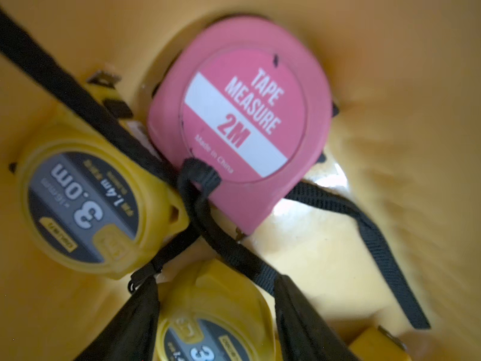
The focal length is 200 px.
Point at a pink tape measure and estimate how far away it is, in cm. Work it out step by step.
Pixel: (241, 110)
Endpoints: (182, 52), (307, 170)
Size in pixels = √((307 − 182)² + (170 − 52)²) = 172 px
Real size ≈ 5.5 cm
Depth = focal length × real size / size in pixels = 200 × 5.5 / 172 = 6.4 cm
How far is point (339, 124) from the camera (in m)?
0.08
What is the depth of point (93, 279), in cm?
10.5
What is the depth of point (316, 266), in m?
0.11
